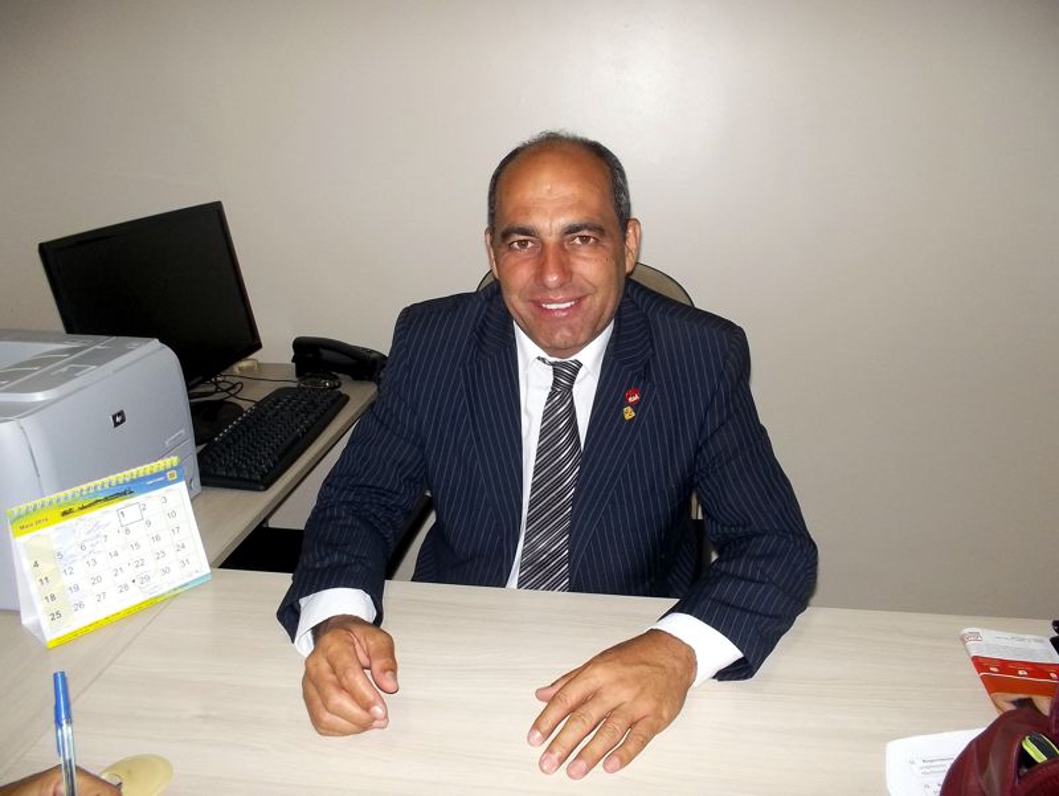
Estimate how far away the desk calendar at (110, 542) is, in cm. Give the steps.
Edges: (17, 587), (198, 527)
Real span: about 22.7 cm
Span in pixels = sqrt((198 - 17)^2 + (587 - 527)^2) = 191 px
Focal length: about 890 px
Depth = focal length * real span / span in pixels = 890 * 22.7 / 191 = 105.8 cm
